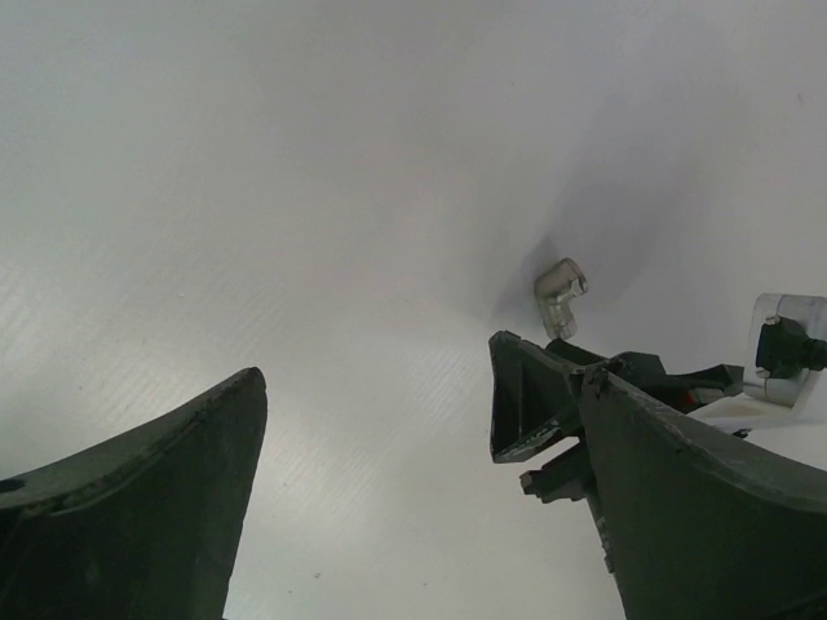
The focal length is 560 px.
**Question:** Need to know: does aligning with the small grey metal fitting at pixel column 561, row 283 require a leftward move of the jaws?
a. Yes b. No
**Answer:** b. No

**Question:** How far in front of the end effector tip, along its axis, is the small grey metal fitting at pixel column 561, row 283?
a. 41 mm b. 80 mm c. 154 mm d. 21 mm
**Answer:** c. 154 mm

